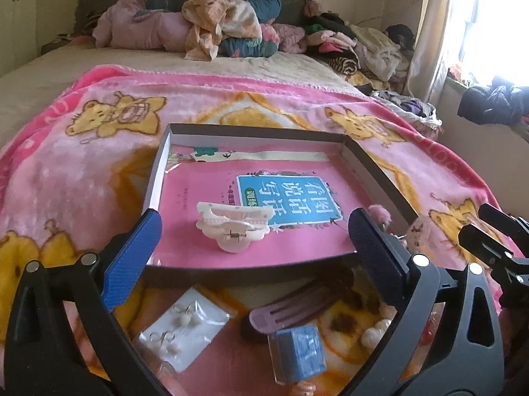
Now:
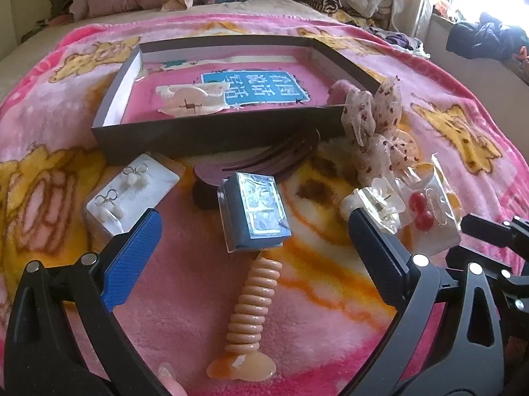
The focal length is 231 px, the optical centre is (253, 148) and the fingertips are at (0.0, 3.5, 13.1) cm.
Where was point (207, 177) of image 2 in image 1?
[260, 326]
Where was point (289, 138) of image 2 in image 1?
[326, 275]
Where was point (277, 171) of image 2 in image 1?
[316, 309]
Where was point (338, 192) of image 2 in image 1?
[362, 322]
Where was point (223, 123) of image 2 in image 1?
[269, 271]
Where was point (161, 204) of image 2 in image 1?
[213, 341]
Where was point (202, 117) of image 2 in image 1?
[251, 267]
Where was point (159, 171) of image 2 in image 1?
[210, 310]
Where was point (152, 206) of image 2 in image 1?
[206, 344]
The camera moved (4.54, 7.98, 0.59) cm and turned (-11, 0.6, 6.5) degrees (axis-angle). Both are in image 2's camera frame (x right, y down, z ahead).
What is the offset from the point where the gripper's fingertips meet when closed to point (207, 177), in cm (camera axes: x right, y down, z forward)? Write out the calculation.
Match in image 1: (260, 326)
Lens distortion: too large to triangulate
Depth by eye ≈ 14.3 cm
Right of the camera = (x − centre x) × depth ÷ focal length = (207 − 253) × 14.3 ÷ 231 = -2.8 cm
Down from the camera = (y − centre y) × depth ÷ focal length = (177 − 148) × 14.3 ÷ 231 = 1.8 cm
Offset = (right, down, depth) − fingertips = (-2.8, 1.8, 14.3) − (0.0, 3.5, 13.1) = (-2.8, -1.7, 1.2) cm
Between the fingers? no
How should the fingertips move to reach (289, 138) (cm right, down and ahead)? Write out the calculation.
Match in image 1: (326, 275)
Lens distortion: too large to triangulate
Depth by eye ≈ 19.3 cm
Right of the camera = (x − centre x) × depth ÷ focal length = (289 − 253) × 19.3 ÷ 231 = 3.0 cm
Down from the camera = (y − centre y) × depth ÷ focal length = (138 − 148) × 19.3 ÷ 231 = -0.8 cm
Offset = (right, down, depth) − fingertips = (3.0, -0.8, 19.3) − (0.0, 3.5, 13.1) = (3.0, -4.3, 6.2) cm
Between the fingers? no
